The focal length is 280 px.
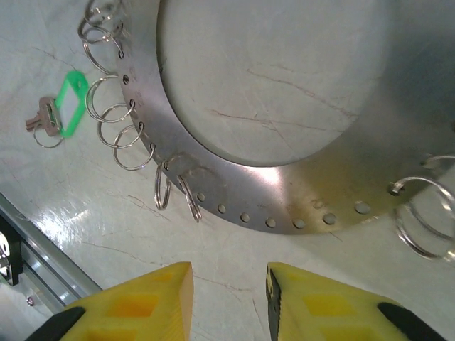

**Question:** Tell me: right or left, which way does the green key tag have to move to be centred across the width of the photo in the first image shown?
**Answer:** Right.

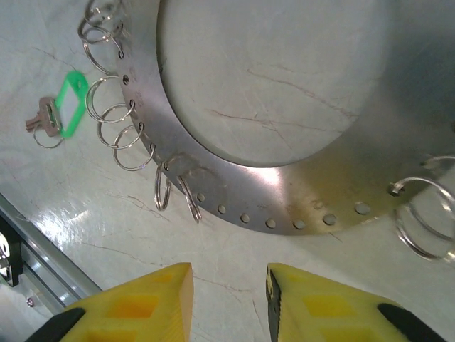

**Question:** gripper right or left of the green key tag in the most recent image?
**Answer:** Right.

